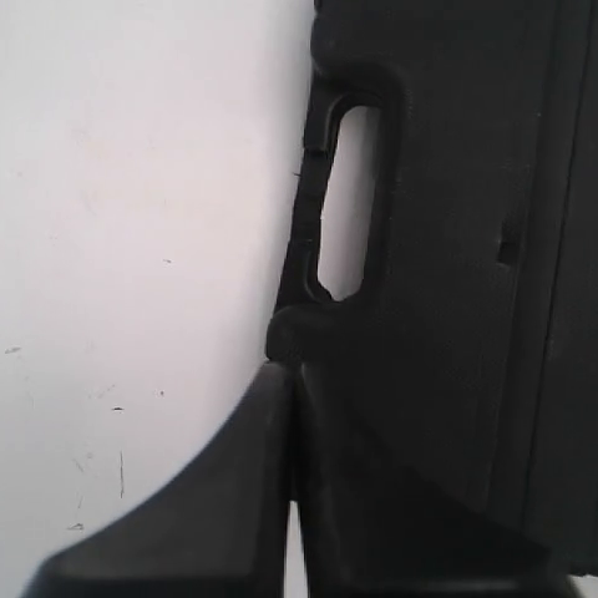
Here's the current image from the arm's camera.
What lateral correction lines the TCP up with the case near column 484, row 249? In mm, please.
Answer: 80 right
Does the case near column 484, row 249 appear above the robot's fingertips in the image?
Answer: yes
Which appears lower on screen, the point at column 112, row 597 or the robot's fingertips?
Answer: the point at column 112, row 597
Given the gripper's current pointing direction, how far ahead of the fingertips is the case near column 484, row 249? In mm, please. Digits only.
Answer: 131
